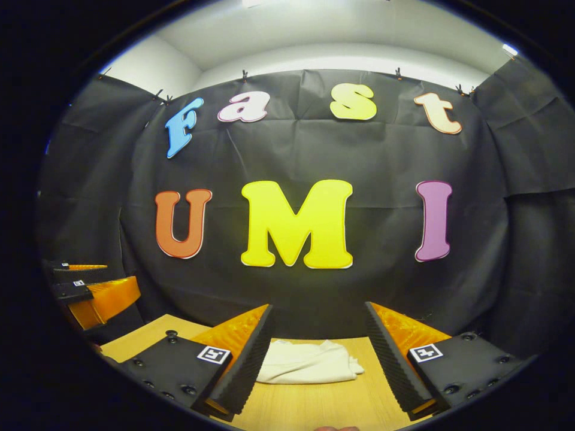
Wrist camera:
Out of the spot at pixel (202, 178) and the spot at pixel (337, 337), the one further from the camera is the spot at pixel (202, 178).
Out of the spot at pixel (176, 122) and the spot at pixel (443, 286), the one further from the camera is the spot at pixel (176, 122).
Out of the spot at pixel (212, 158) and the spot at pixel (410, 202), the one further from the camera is the spot at pixel (212, 158).
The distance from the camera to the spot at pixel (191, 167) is 69 centimeters.
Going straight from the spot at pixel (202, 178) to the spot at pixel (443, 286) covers 101 centimeters.
